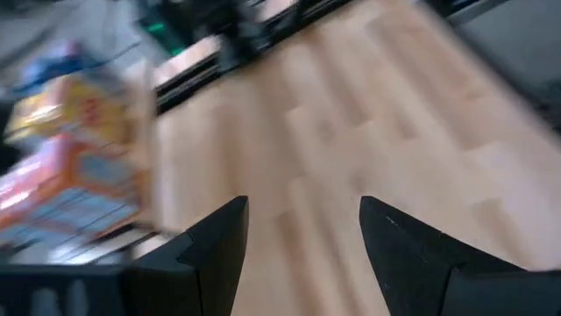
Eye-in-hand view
Q1. What distance along the pointing axis separates the jaws from the orange box at pixel column 68, row 190? Tell me briefly.
A1. 0.189 m forward.

Q2. Side offset from my fingertips to the orange box at pixel column 68, row 190? Tell me briefly.
A2. Close to 0.252 m to the left.

